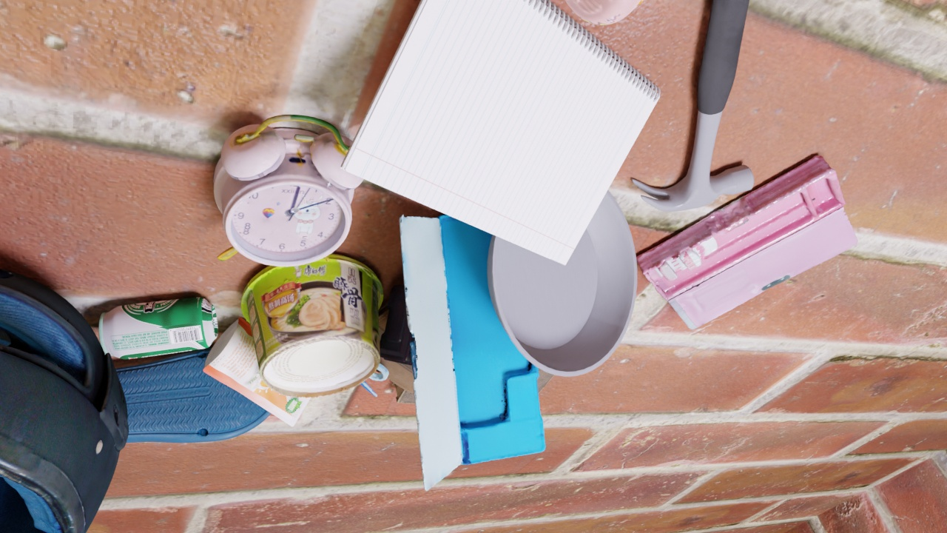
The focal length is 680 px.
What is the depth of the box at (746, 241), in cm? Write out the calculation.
Edges: (657, 292), (841, 190)
True size ≈ 25.4 cm
Apparent size = sqrt((841 - 657)^2 + (292 - 190)^2) = 210 px
Distance = focal length * true size / apparent size = 680 * 25.4 / 210 = 82.2 cm
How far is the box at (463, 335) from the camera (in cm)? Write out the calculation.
Edges: (404, 217), (432, 487)
True size ≈ 26.1 cm
Apparent size = sqrt((432 - 404)^2 + (487 - 217)^2) = 271 px
Distance = focal length * true size / apparent size = 680 * 26.1 / 271 = 65.5 cm
